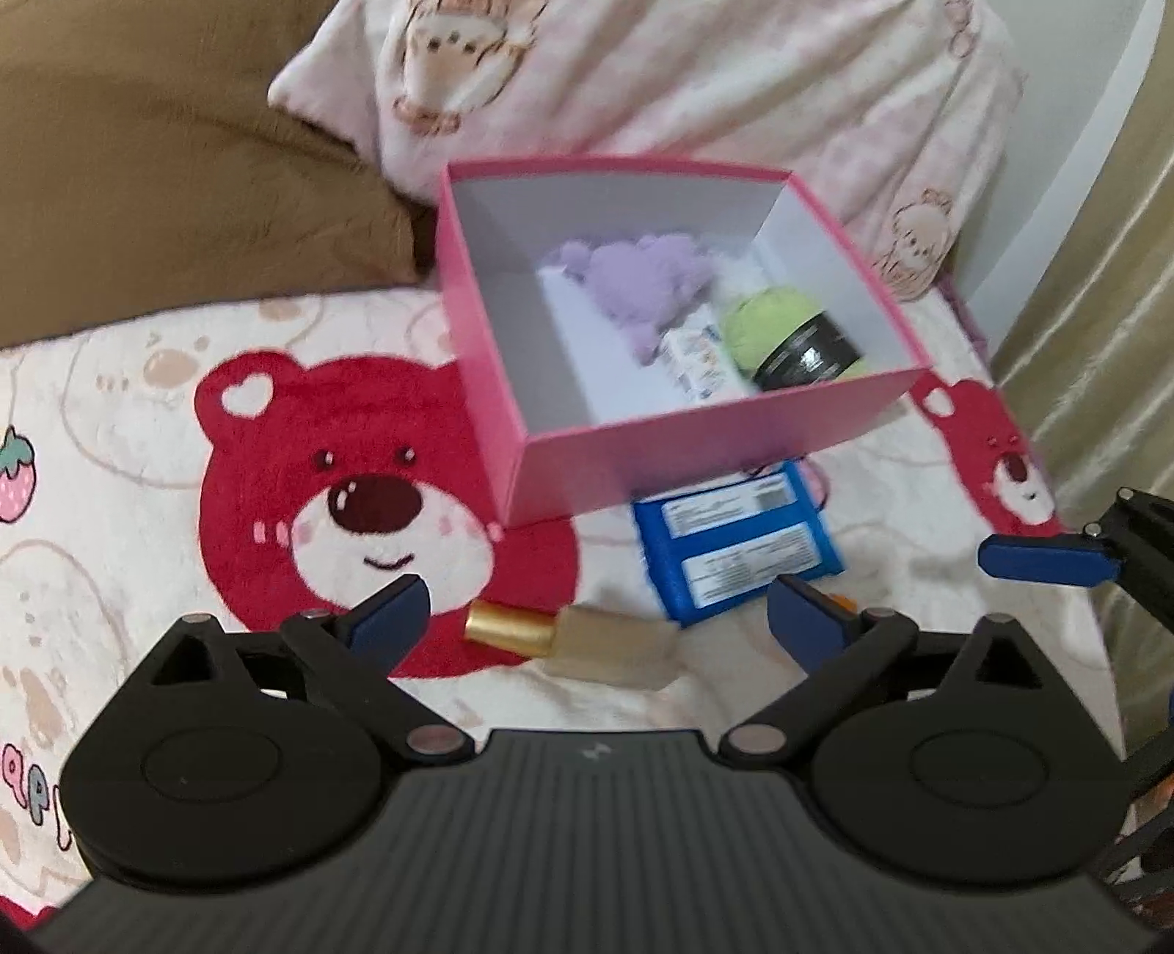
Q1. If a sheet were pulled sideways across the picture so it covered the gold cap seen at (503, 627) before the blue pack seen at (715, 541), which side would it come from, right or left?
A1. left

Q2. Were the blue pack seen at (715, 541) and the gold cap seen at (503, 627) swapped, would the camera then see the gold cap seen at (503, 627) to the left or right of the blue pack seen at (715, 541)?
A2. right

